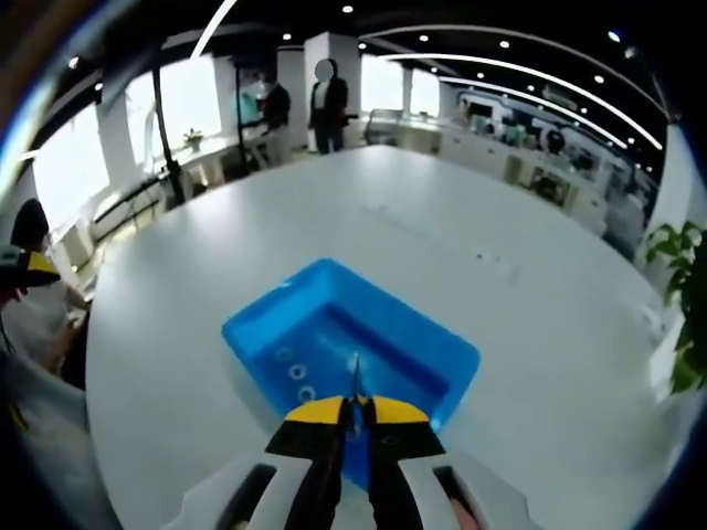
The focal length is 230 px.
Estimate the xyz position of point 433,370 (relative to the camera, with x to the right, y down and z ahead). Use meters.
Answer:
(0.069, 0.079, 0.193)

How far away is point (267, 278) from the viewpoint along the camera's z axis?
29.2 cm

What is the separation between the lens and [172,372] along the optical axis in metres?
0.184

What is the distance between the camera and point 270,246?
1.129 ft

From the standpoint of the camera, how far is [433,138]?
8.104 ft

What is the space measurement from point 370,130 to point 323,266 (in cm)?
247.9

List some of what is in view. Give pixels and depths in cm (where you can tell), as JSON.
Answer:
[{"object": "tweezers", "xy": [354, 381]}, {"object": "blue container", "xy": [409, 348], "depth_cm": 20.3}]

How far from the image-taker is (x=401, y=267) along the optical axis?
0.309 m

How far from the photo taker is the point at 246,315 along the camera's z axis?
18.6cm

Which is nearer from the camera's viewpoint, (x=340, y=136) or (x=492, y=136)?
(x=340, y=136)

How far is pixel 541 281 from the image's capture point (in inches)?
11.63

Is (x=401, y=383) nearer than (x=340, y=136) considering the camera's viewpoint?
Yes

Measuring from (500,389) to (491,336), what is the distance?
0.214 ft

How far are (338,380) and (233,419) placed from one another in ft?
0.342

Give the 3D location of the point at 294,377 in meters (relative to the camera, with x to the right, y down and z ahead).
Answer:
(-0.056, 0.085, 0.195)

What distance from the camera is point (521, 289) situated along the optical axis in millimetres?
281

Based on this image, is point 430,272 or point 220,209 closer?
point 430,272

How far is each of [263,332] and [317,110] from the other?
236.7 cm
